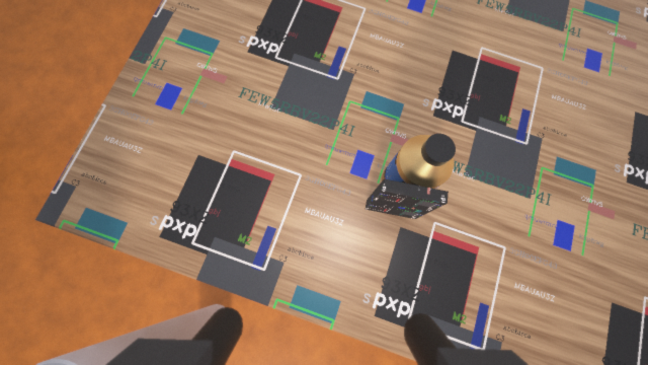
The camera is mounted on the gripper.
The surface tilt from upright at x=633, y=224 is 90 degrees.
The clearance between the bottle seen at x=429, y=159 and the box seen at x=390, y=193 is 0.4 centimeters.
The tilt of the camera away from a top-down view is 15 degrees.
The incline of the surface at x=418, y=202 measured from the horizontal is 89 degrees.
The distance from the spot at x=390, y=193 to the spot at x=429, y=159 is 5.1 centimeters.
